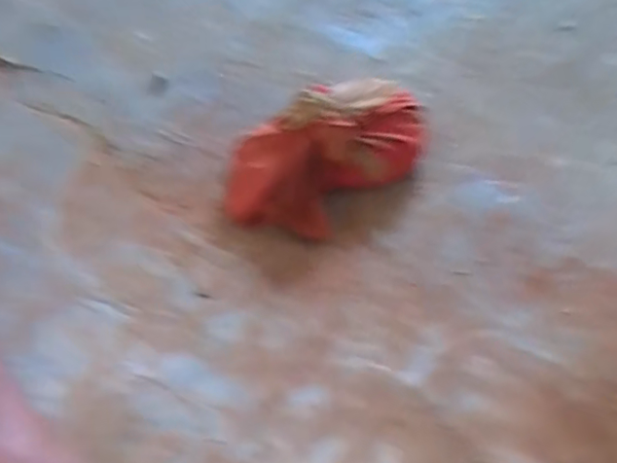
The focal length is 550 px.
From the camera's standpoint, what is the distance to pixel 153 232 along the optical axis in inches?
24.07

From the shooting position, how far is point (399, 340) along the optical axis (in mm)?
521

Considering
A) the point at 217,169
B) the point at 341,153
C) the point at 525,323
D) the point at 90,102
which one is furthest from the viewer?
the point at 90,102

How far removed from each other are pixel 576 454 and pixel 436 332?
0.150 metres

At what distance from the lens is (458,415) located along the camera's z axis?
0.475m

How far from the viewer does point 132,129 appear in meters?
0.726

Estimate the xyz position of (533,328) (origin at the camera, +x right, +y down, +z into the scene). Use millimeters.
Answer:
(215, 92, 523)

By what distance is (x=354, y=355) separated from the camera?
0.512 meters

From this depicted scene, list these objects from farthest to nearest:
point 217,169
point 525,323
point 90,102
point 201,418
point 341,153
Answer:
point 90,102
point 217,169
point 341,153
point 525,323
point 201,418

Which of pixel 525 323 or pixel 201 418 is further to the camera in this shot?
pixel 525 323

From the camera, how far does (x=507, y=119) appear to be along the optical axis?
0.718 metres

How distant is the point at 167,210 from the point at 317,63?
328 mm

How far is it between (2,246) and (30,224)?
0.040 m

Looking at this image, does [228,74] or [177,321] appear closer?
[177,321]

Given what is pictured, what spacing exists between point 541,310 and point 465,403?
0.418ft

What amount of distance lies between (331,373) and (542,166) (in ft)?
1.256

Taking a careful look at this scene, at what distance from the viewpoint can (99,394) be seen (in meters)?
0.479

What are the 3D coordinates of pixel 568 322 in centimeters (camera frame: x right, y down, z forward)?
(25.1, 8.8, 53.0)

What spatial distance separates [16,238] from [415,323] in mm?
439

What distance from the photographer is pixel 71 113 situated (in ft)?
2.454

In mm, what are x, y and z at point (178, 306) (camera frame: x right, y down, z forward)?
(-129, 75, 544)

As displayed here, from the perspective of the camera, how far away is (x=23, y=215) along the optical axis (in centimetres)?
63.1

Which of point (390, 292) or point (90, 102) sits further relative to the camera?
point (90, 102)
